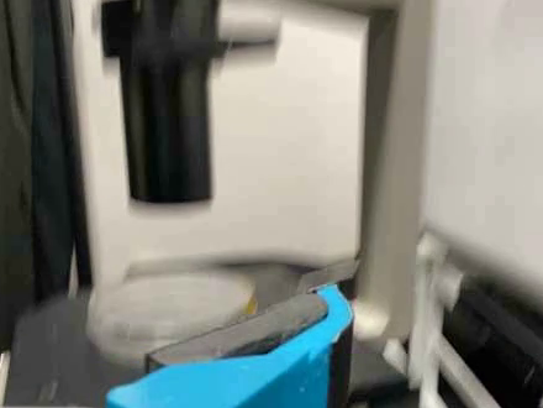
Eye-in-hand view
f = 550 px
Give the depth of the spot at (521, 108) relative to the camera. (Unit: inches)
As far as I can tell, the spot at (521, 108) is 13.6 inches from the camera.

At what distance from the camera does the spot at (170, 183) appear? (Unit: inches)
The distance from the camera to the spot at (170, 183) is 10.4 inches.

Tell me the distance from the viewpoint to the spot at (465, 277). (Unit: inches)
The camera is separated from the spot at (465, 277) by 17.3 inches.

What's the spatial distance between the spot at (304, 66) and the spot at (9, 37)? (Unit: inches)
The segment joining the spot at (304, 66) and the spot at (9, 37) has a length of 15.7 inches.

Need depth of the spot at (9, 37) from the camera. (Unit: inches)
The camera is separated from the spot at (9, 37) by 29.4 inches.

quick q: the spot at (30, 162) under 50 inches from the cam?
Yep

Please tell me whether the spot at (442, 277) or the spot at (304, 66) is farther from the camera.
Between the spot at (442, 277) and the spot at (304, 66), the more distant from the lens is the spot at (304, 66).

